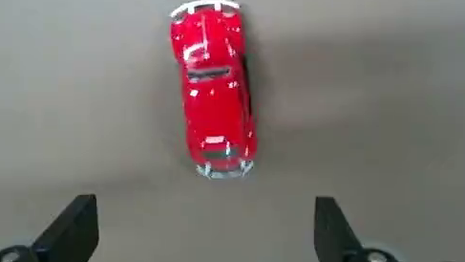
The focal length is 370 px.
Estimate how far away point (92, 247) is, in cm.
13.7
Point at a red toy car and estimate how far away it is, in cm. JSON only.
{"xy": [208, 40], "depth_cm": 21.0}
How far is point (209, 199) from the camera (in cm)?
26.2
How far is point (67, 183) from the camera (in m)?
0.265
